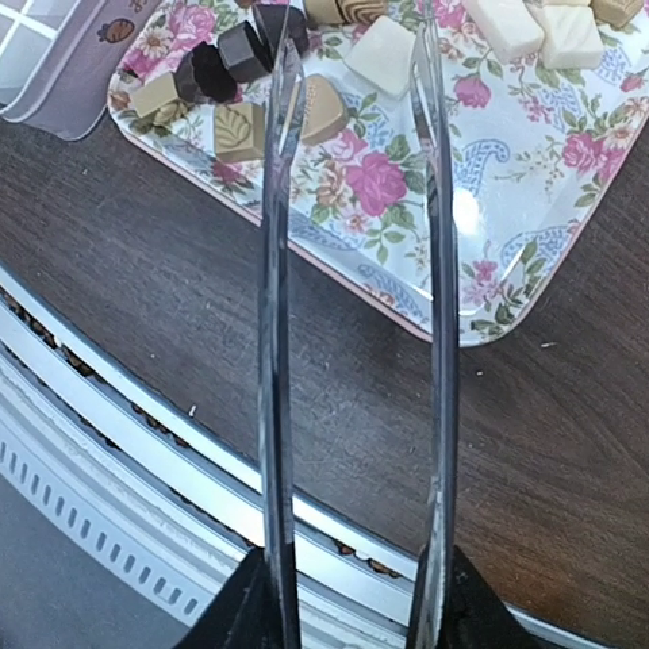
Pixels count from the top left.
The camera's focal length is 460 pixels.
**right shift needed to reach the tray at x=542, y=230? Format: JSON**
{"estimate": true}

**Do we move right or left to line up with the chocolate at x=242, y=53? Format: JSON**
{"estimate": "left"}

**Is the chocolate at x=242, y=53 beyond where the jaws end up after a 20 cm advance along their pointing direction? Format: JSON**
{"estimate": false}

